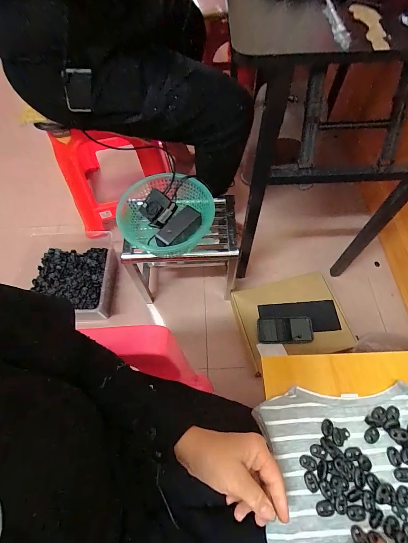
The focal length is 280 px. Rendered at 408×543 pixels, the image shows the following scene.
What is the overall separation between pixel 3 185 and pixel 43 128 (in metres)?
0.412

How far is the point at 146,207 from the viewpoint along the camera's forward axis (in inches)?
29.79

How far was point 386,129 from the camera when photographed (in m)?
0.552

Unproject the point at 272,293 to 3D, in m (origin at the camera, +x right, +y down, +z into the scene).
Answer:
(0.227, 0.074, 0.935)

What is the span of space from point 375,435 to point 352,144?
0.519 metres

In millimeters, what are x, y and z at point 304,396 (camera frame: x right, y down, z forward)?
(143, 177, 400)

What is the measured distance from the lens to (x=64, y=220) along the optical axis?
3.891 ft

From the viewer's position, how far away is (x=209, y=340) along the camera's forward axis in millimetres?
984

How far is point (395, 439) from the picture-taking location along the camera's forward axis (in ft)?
1.206

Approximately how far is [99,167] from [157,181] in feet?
2.515

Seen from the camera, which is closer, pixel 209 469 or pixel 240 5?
pixel 209 469

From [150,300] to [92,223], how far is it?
17.42 inches

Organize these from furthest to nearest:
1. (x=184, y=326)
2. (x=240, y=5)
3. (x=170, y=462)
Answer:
(x=184, y=326) > (x=240, y=5) > (x=170, y=462)

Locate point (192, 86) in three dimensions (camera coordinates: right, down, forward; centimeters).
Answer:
(-2.5, -41.6, 63.5)

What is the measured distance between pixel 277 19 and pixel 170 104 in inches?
10.93

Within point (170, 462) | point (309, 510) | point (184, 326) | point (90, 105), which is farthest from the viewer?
point (184, 326)

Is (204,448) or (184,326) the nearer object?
(204,448)

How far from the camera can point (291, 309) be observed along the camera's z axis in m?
0.916

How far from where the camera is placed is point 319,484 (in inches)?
13.98

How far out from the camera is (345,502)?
1.136 feet

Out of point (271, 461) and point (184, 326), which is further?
point (184, 326)

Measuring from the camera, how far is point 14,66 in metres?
0.639

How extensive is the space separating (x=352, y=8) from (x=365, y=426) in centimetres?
61.5
